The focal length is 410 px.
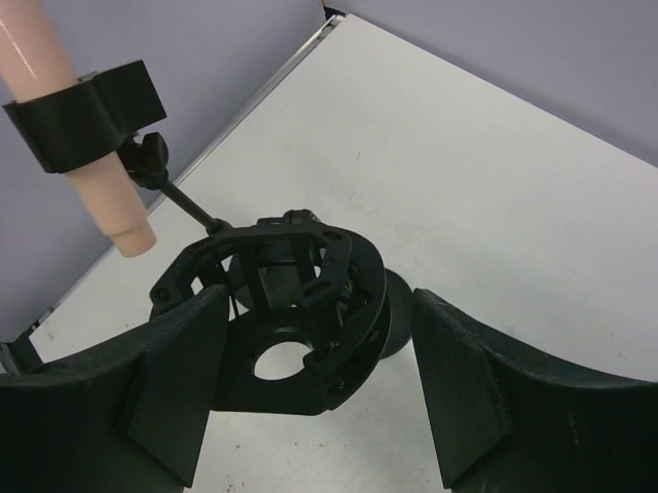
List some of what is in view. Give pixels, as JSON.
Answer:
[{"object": "shock mount", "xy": [298, 277]}]

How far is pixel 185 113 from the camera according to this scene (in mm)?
614

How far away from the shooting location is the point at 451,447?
0.101 metres

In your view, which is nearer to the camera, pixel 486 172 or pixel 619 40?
pixel 619 40

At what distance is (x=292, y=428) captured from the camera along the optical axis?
1.481 feet

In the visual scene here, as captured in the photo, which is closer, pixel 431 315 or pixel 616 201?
pixel 431 315

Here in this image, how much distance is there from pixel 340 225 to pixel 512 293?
219 mm

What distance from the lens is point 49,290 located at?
0.619 m

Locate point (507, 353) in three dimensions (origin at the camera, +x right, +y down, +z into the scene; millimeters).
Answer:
(38, 23, 84)

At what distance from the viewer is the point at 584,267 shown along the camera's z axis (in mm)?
438

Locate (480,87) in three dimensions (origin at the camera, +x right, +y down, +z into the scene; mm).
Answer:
(209, -215, 548)

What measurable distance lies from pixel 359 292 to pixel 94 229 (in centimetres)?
58.0

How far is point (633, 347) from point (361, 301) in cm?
38.4

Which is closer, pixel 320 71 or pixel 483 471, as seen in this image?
pixel 483 471

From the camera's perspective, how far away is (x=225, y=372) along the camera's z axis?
0.602ft

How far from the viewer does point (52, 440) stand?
0.184ft

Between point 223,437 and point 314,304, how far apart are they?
1.276 feet

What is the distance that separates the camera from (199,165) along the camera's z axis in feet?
2.030
